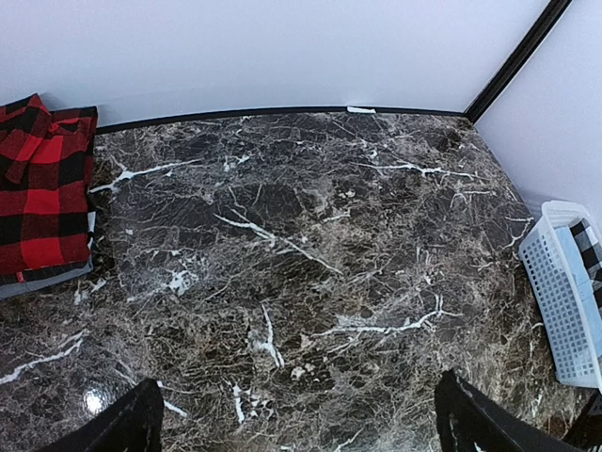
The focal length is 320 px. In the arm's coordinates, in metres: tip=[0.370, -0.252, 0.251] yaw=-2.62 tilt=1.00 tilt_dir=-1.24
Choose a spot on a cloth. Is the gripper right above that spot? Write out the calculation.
Cloth: at (47, 146)
Where the gripper would land: (233, 403)
Gap right in the picture ≈ -0.245 m
Gap up in the picture ≈ 0.228 m
Picture right, in the arm's axes = (cos(yaw), sin(yaw)) = (cos(-2.62), sin(-2.62)) = (-0.867, -0.498)
Picture up, in the arm's axes = (-sin(yaw), cos(yaw)) = (0.498, -0.867)
Move = gap right · picture right + gap up · picture up = -0.245 · (-0.867, -0.498) + 0.228 · (0.498, -0.867) = (0.326, -0.076) m
Goal = tip + move = (0.370, -0.252) + (0.326, -0.076) = (0.696, -0.328) m
Length of the move = √(0.326² + (-0.076)²) = 0.335 m
Lined up (within 0.02 m)? 0.335 ≥ 0.02, so no
